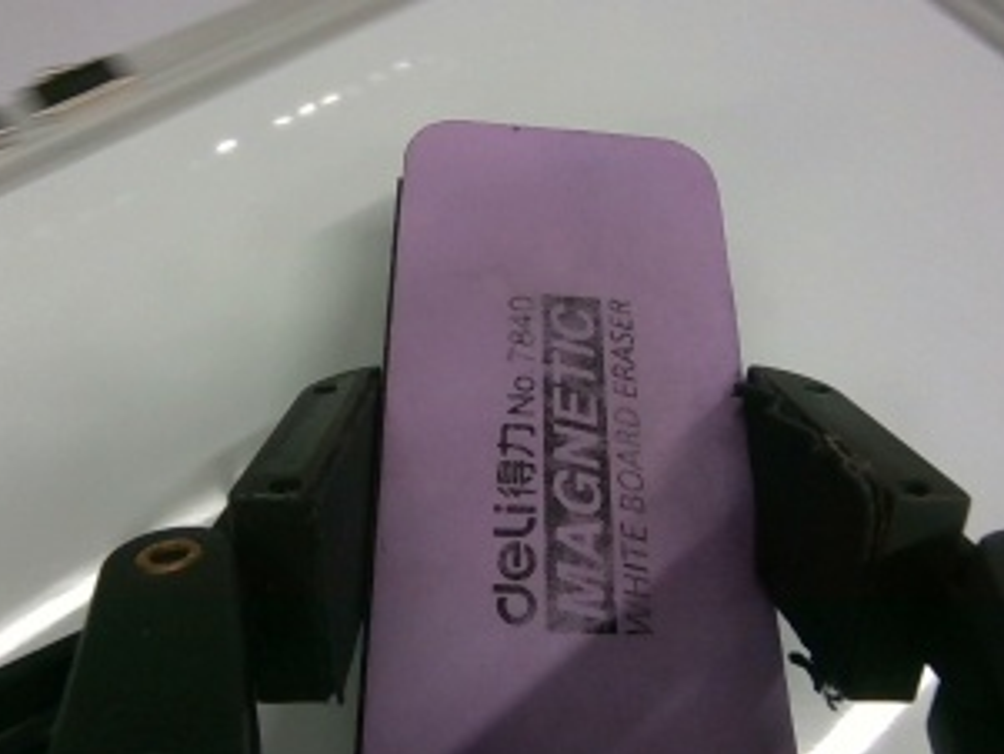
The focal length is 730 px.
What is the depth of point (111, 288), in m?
0.130
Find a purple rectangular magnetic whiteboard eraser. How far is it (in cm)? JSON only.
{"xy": [575, 658], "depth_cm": 7.7}
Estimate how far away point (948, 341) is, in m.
0.147
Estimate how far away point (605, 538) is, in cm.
8.3
